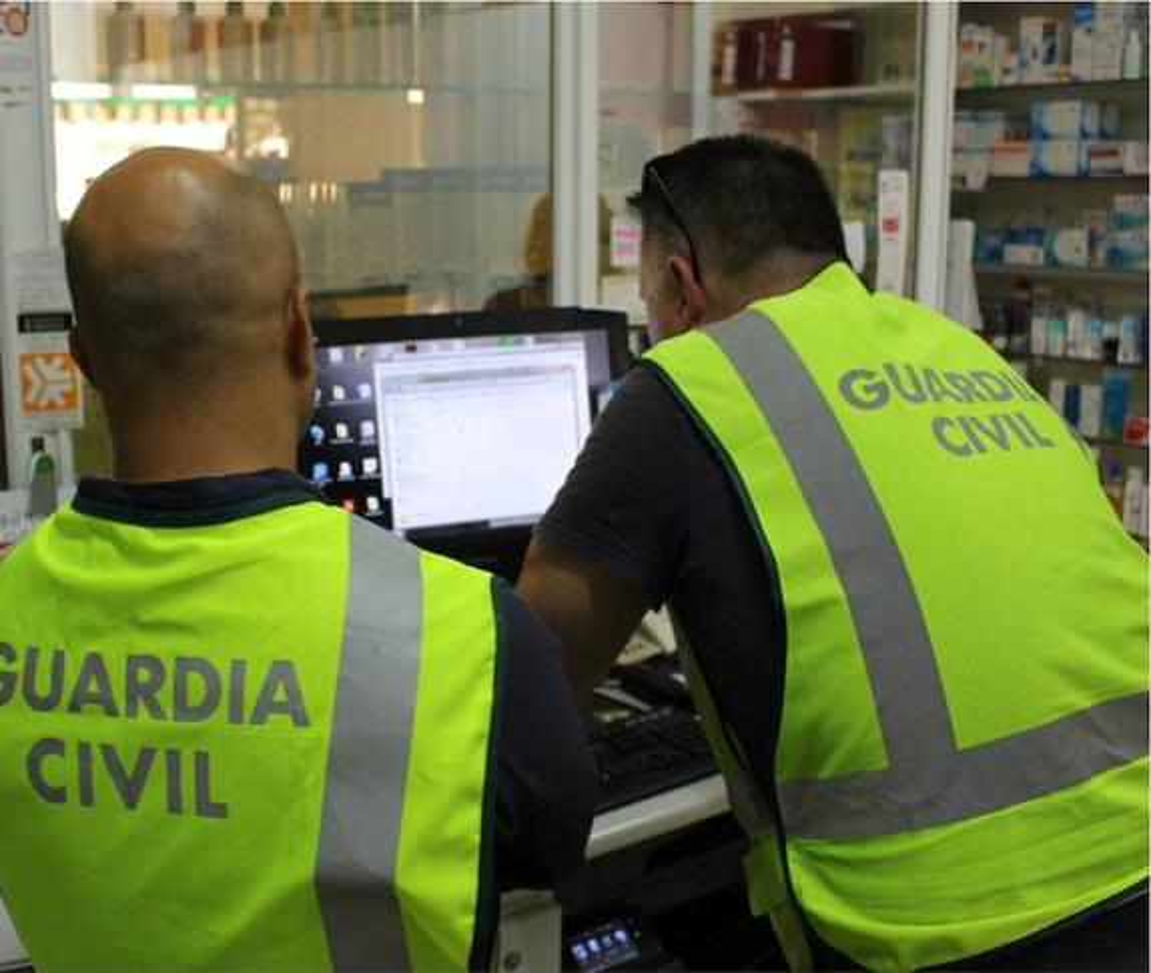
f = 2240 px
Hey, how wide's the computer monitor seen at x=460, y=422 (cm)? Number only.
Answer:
41.5
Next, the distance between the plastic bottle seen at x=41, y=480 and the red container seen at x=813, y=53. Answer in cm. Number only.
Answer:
172.2
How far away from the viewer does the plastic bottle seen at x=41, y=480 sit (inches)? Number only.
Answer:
101.5
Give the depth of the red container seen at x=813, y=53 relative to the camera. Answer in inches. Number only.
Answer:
148.3
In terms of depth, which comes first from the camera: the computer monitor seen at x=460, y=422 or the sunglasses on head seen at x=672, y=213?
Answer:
sunglasses on head
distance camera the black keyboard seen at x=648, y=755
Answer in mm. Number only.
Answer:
2462
